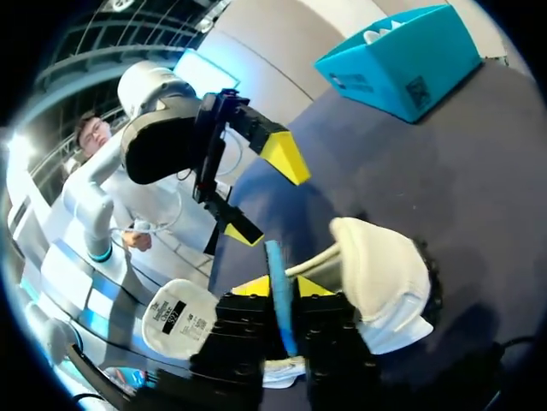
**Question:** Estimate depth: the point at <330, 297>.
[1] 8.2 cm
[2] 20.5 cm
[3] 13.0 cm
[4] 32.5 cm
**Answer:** [1] 8.2 cm

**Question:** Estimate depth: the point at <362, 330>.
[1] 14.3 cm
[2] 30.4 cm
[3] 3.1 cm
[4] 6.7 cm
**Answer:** [4] 6.7 cm

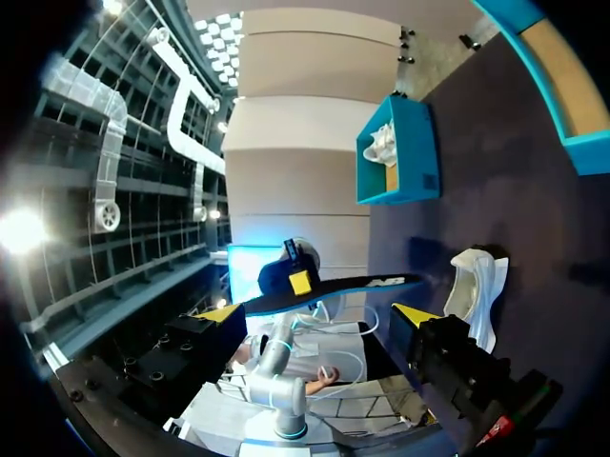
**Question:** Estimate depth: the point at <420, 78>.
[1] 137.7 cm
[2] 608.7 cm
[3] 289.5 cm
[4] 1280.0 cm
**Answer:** [1] 137.7 cm

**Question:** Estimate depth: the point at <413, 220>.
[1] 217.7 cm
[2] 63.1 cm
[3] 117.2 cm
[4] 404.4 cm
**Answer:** [2] 63.1 cm

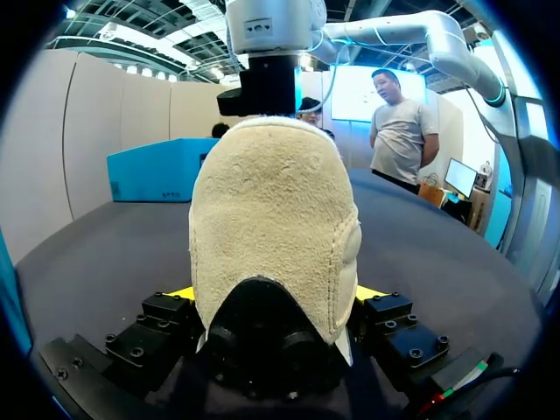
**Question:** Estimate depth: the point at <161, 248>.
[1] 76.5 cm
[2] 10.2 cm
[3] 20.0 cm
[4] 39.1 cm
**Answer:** [3] 20.0 cm

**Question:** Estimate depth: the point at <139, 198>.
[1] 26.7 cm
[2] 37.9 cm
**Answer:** [2] 37.9 cm

